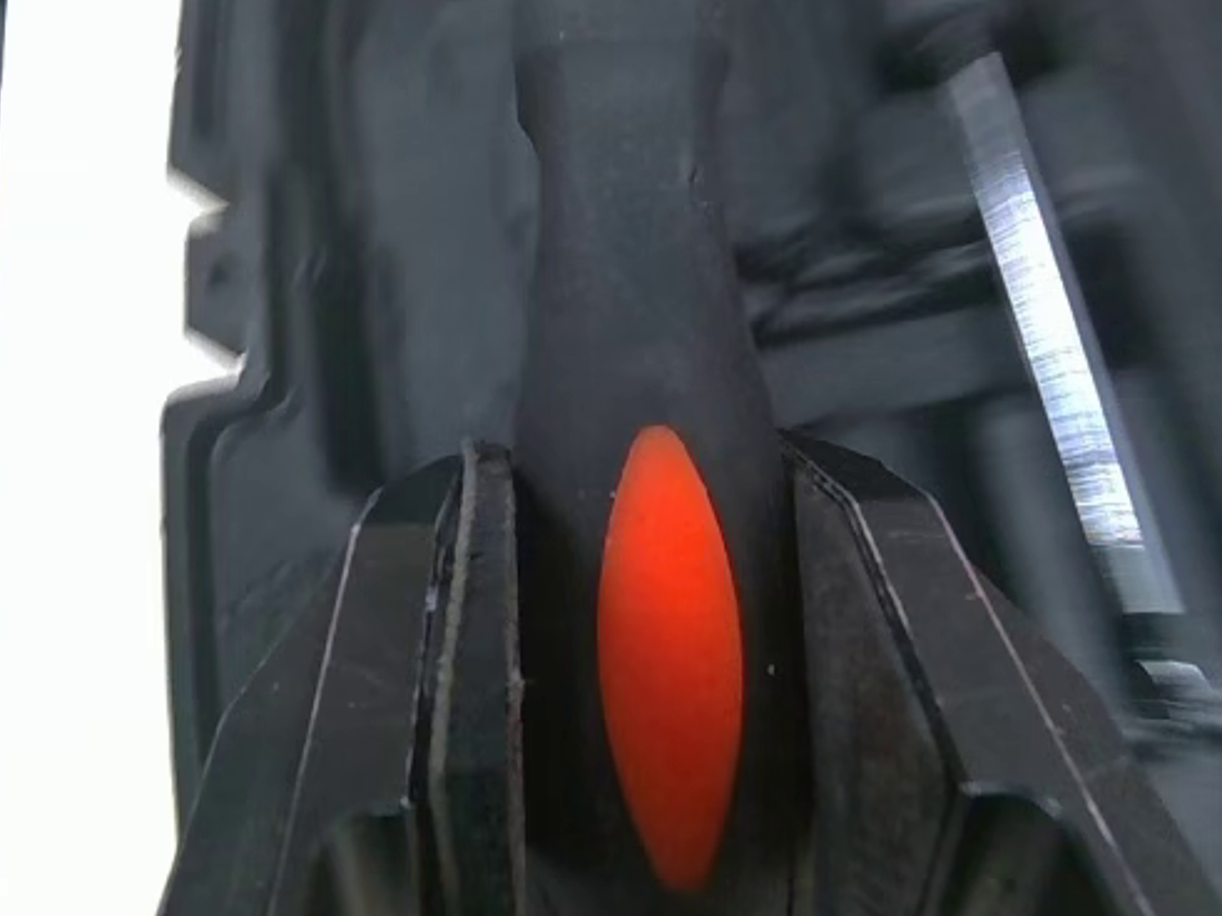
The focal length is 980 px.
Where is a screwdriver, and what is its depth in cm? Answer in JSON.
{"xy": [660, 621], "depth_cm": 7.4}
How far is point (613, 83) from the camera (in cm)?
8.9
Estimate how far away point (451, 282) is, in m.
0.148
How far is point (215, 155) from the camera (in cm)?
14.9
